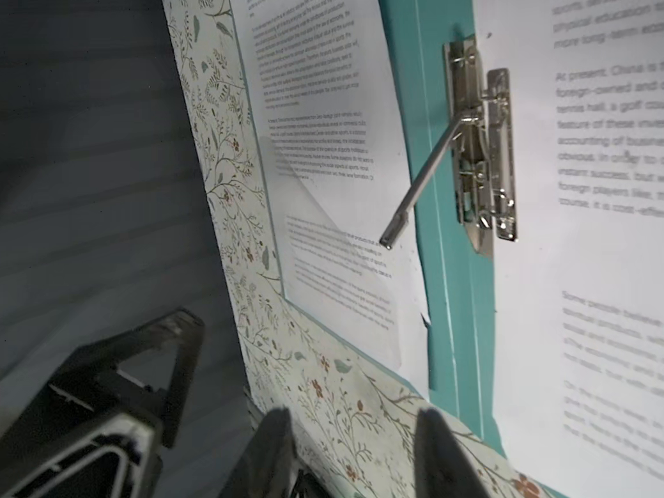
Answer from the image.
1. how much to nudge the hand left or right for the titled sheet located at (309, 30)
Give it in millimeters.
27 to the left
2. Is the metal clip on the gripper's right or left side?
right
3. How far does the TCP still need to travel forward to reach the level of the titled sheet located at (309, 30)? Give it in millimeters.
246
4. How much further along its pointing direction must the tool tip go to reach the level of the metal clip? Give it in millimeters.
120
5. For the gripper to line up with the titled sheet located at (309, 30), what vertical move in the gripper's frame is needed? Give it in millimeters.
45 up
